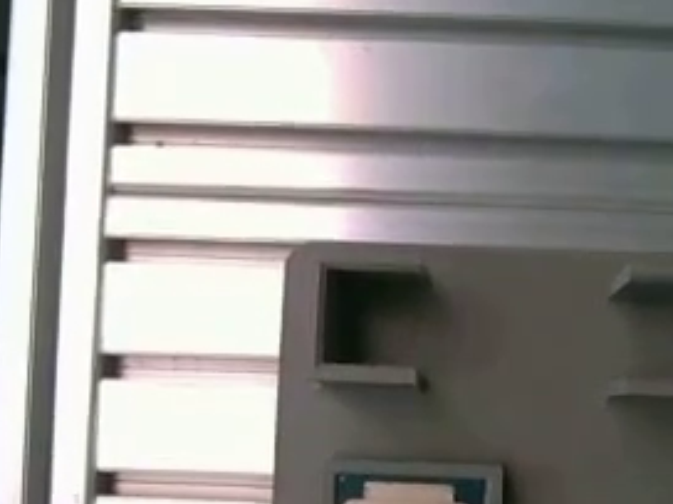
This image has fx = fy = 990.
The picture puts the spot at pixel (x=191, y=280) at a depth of three hundred forty-four millimetres.
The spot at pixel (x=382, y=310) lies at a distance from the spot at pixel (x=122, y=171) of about one hundred two millimetres.
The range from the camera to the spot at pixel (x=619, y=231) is three hundred twenty-nine millimetres.
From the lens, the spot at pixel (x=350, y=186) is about three hundred forty-three millimetres away.
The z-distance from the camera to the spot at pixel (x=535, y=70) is three hundred forty-two millimetres.
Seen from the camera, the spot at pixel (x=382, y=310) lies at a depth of three hundred twenty-eight millimetres.
